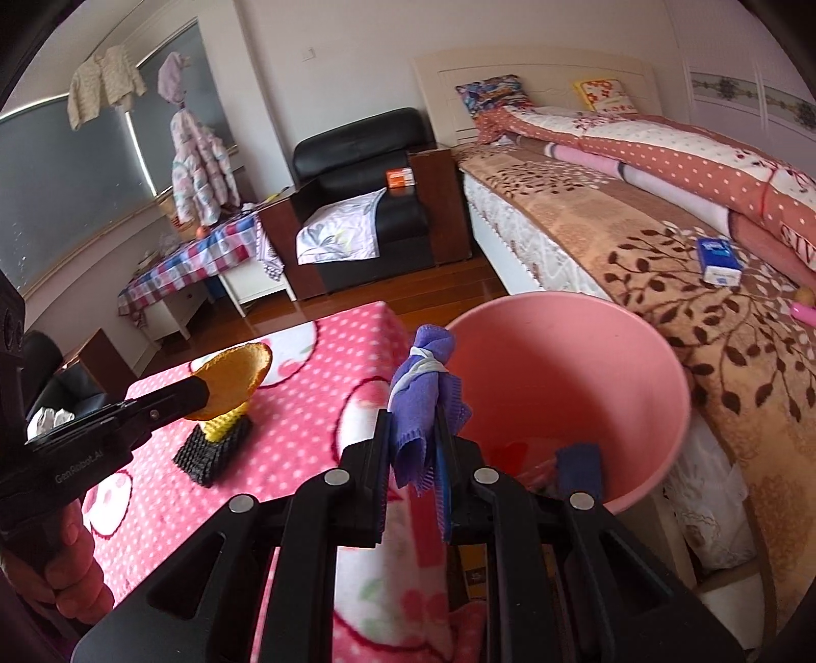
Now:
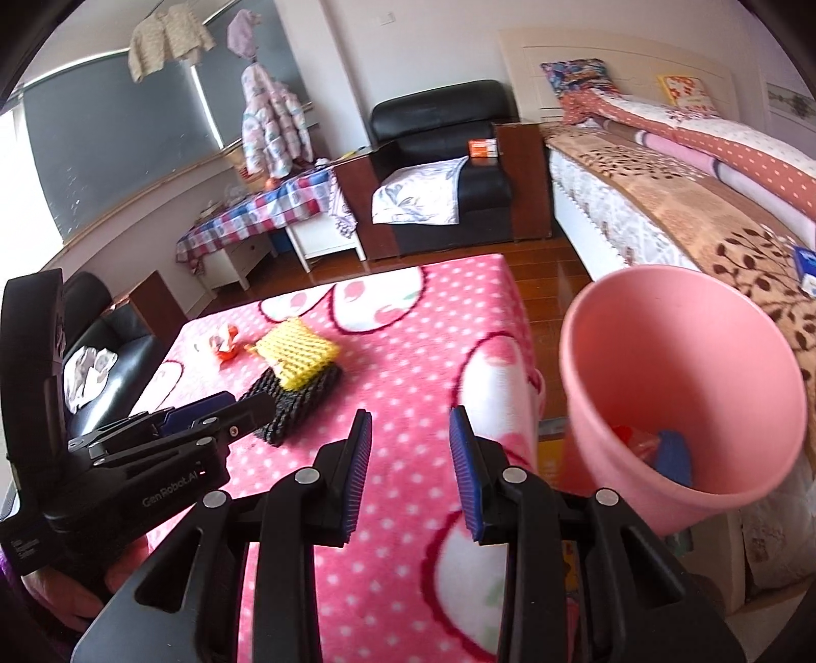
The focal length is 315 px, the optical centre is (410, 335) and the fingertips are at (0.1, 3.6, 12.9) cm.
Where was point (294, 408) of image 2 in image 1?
[217, 456]
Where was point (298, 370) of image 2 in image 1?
[217, 424]
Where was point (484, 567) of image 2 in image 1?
[355, 569]
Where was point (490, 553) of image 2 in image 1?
[360, 557]
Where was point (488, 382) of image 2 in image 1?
[358, 423]
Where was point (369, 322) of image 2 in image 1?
[274, 376]
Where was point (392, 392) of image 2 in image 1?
[290, 437]
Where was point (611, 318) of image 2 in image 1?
[487, 346]
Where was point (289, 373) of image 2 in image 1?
[210, 427]
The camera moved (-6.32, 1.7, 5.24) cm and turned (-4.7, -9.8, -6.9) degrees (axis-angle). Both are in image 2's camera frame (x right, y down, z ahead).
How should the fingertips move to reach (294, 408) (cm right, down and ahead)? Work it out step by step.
Match in image 1: (217, 456)
Lens distortion: too large to triangulate
Depth: about 23.8 cm
Right of the camera: about -9.3 cm
Down from the camera: about 5.9 cm
From the fingertips = (right, down, depth) - fingertips = (-9.3, 5.9, 23.8) - (0.1, 3.6, 12.9) = (-9.4, 2.3, 10.9) cm
Would closing now pinch that exact spot? no
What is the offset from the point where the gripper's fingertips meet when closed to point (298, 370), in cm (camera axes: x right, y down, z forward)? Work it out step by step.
Match in image 1: (217, 424)
Lens distortion: too large to triangulate
Depth: about 26.1 cm
Right of the camera: about -9.7 cm
Down from the camera: about 3.0 cm
From the fingertips = (right, down, depth) - fingertips = (-9.7, 3.0, 26.1) - (0.1, 3.6, 12.9) = (-9.8, -0.6, 13.2) cm
Would closing now pinch that exact spot? no
